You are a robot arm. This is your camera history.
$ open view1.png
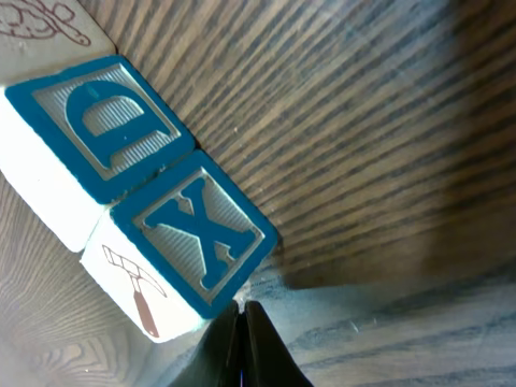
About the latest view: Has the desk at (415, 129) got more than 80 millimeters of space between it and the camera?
no
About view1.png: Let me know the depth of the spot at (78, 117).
Approximately 70 millimeters.
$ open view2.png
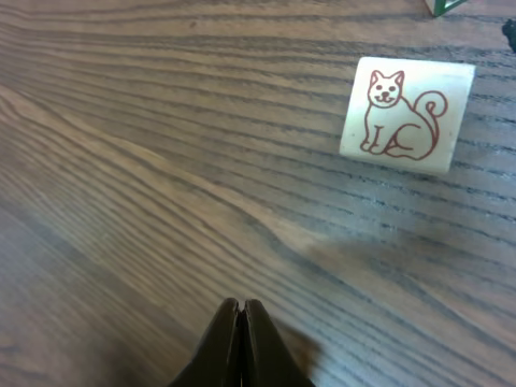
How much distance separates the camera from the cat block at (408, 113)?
It's about 99 millimeters away.
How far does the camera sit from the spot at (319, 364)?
I'd estimate 144 millimeters.
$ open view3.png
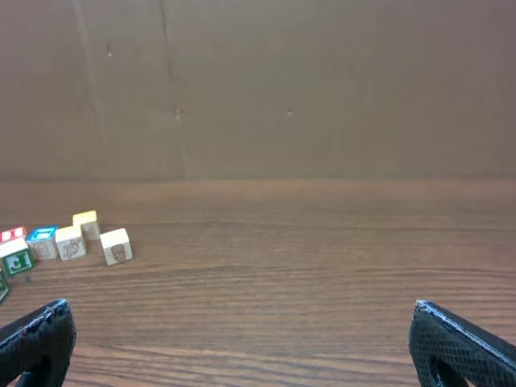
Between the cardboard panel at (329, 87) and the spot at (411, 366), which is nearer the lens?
The spot at (411, 366) is closer to the camera.
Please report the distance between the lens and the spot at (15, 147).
The depth is 647 millimeters.
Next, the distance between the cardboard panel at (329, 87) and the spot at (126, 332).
~454 millimeters
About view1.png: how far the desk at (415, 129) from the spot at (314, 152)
My estimate is 19 millimeters.
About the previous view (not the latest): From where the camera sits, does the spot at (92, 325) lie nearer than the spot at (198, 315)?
no
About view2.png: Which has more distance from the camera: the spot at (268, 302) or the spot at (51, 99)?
That would be the spot at (51, 99).
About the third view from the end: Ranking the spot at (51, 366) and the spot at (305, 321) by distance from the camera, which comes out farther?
That's the spot at (51, 366).
